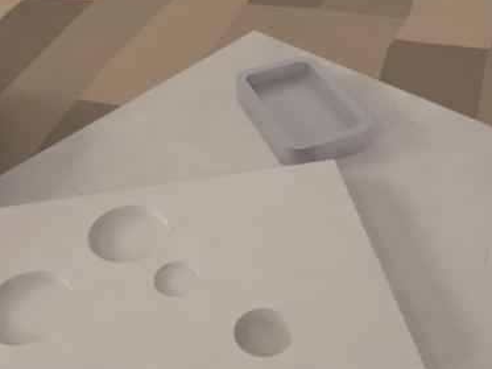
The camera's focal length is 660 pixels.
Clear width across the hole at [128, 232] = 1.5 in
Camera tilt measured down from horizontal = 41°
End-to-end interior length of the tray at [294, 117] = 2.9 in
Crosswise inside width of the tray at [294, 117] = 1.6 in
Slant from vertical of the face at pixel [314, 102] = 90°
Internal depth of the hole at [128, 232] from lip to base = 0.2 in
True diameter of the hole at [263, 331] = 0.9 in
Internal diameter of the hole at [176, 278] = 0.8 in
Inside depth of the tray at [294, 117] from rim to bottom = 0.3 in
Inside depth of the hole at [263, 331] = 0.4 in
